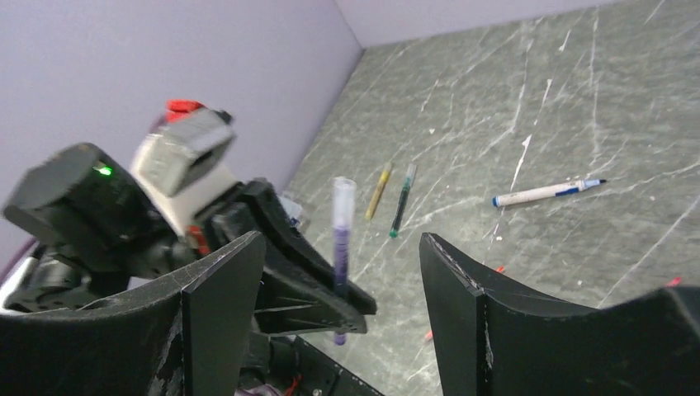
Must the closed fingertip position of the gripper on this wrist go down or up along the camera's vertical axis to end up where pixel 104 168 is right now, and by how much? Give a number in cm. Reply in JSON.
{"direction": "up", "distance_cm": 3.7}

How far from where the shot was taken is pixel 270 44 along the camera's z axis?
0.793 meters

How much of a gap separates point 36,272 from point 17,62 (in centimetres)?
41.9

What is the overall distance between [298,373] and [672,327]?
0.594 m

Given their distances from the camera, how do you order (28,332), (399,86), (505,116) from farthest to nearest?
(399,86) > (505,116) > (28,332)

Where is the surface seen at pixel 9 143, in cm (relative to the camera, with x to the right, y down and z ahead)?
(-50.5, -7.6, 51.6)

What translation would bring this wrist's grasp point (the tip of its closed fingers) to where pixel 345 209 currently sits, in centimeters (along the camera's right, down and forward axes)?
(-0.1, -1.1, 6.0)

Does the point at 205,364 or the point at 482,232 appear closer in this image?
the point at 205,364

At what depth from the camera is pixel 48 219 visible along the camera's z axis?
22.3 centimetres

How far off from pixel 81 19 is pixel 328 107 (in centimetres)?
52.5

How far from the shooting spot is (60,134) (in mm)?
556

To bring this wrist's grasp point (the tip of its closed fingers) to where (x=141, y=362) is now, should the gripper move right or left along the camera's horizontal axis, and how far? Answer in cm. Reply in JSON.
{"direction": "left", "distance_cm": 3.4}

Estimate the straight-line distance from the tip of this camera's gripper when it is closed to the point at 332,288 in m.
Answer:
0.107

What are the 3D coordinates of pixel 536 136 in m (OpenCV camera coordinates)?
(0.274, -0.091, 0.541)

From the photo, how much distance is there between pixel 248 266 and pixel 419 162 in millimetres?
548

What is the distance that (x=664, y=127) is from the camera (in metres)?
0.446

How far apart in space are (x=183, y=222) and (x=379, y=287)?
15.78 inches

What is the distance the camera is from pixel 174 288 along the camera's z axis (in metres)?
0.087

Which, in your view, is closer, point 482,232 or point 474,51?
point 482,232

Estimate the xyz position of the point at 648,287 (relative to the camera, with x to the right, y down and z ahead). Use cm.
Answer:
(31.0, 9.7, 37.6)

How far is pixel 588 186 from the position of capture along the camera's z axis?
455 millimetres

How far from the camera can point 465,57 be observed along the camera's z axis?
0.725 metres

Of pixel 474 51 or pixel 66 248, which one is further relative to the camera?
pixel 474 51

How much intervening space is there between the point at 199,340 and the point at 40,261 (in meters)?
0.304

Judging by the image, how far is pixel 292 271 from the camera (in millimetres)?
236

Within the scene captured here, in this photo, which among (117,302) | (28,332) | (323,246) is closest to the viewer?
(28,332)

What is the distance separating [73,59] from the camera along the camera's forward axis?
0.554 meters
